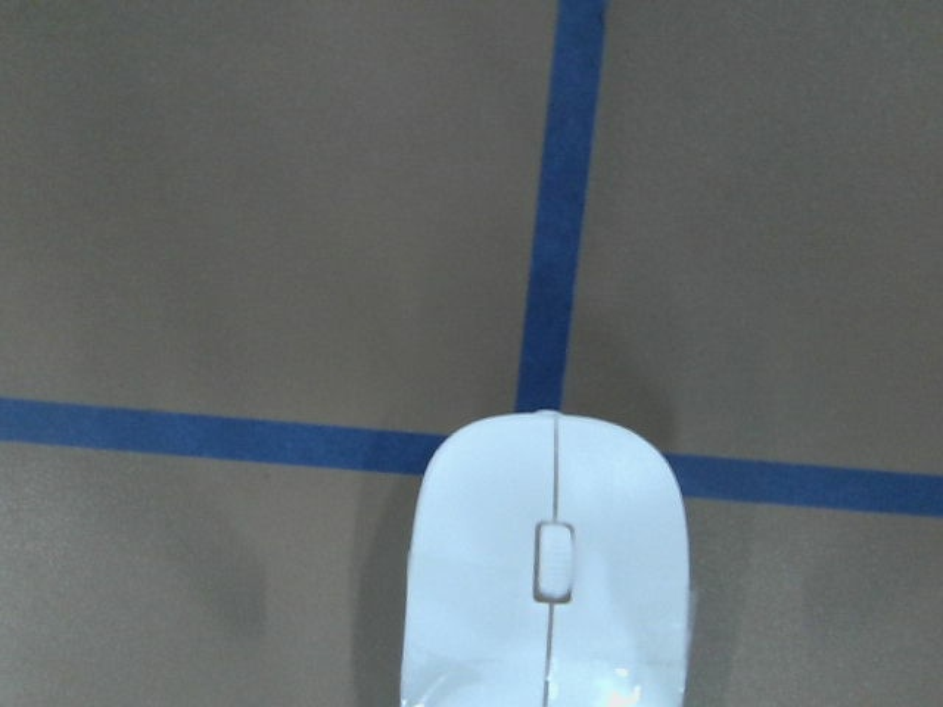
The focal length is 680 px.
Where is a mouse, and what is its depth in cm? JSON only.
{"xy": [548, 581], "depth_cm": 13.1}
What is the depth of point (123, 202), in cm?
14.6
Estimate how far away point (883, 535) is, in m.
0.159
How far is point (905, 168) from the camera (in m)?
0.144
